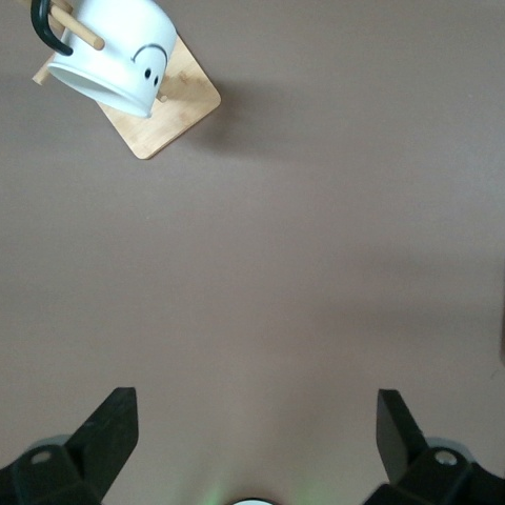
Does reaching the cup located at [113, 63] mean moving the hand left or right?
left
